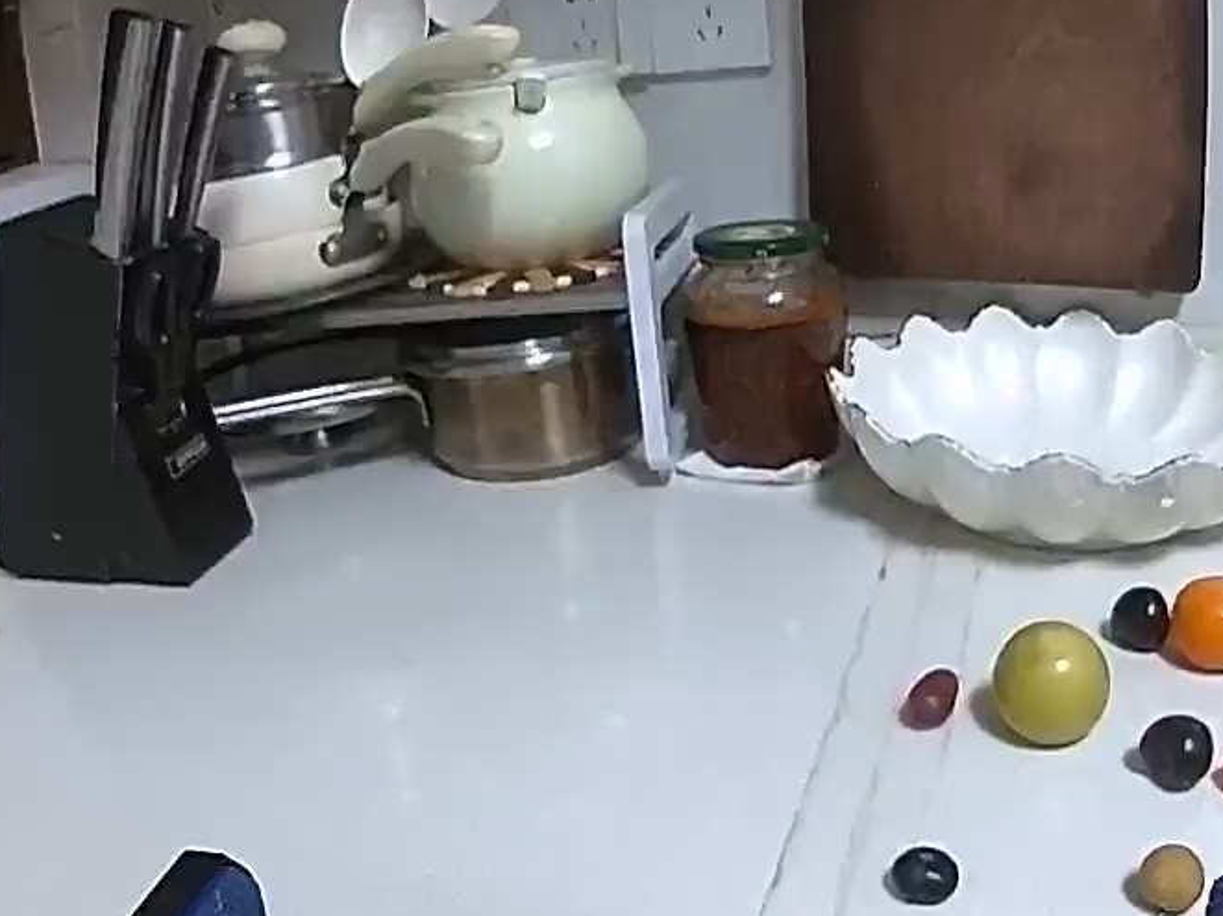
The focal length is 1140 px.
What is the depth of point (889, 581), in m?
0.572
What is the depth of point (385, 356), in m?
0.738
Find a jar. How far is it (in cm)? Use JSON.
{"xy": [763, 300], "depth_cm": 66.3}
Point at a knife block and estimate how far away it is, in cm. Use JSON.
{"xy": [104, 452], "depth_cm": 58.5}
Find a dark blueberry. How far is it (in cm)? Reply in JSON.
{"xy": [916, 878], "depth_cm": 36.2}
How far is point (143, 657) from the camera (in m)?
0.549
